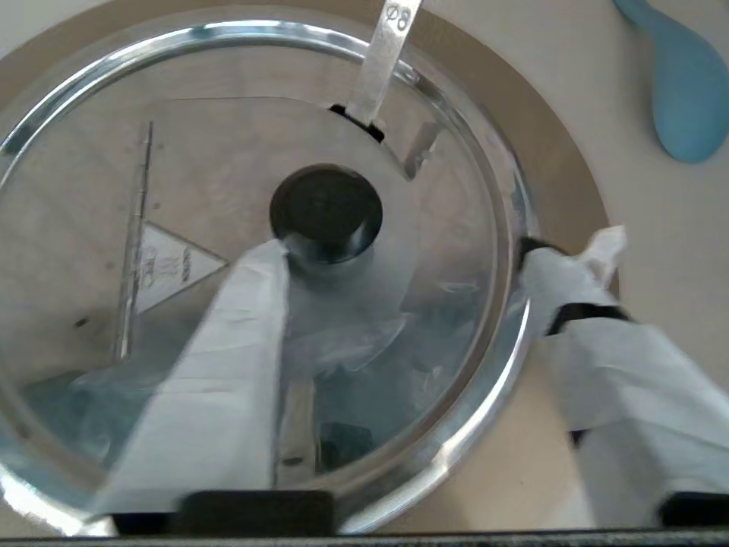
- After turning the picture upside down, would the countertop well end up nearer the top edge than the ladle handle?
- yes
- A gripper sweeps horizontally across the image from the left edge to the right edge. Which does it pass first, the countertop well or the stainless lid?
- the stainless lid
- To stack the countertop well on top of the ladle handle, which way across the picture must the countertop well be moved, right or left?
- left
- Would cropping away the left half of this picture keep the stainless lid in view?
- no
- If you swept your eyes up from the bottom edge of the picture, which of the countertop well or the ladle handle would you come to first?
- the countertop well
